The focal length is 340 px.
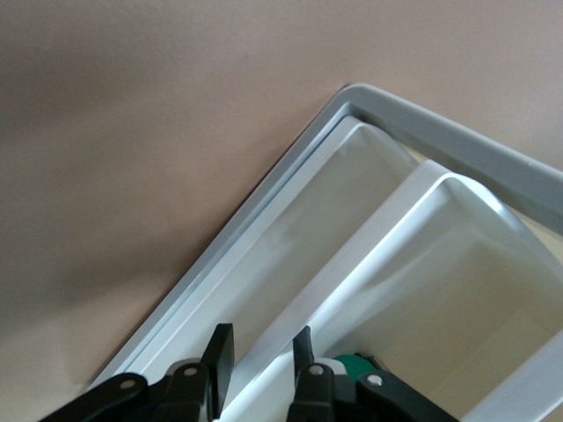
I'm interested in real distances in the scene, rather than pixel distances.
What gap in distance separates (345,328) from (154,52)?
0.490 ft

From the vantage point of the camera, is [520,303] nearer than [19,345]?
Yes

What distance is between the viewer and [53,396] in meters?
0.227

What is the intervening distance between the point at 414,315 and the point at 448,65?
16.4 centimetres

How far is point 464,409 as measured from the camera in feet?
0.569

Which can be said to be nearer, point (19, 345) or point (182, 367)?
point (182, 367)

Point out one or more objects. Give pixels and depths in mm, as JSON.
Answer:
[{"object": "drawer", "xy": [290, 264], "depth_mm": 216}, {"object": "button", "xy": [356, 363], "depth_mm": 178}]

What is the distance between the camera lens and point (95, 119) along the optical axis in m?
0.141

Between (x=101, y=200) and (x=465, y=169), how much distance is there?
6.52 inches

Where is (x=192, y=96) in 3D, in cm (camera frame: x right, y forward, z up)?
(-4.2, 15.5, 5.4)

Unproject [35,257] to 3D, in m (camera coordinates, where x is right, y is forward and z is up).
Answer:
(-0.120, 0.163, -0.020)

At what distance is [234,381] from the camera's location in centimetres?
14.9

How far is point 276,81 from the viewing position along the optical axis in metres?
0.171

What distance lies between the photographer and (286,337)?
0.142 meters

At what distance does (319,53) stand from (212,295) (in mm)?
148

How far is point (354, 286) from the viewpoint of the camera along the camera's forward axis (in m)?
0.147

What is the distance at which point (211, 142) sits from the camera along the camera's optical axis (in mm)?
173

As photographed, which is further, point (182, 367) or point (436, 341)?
point (436, 341)
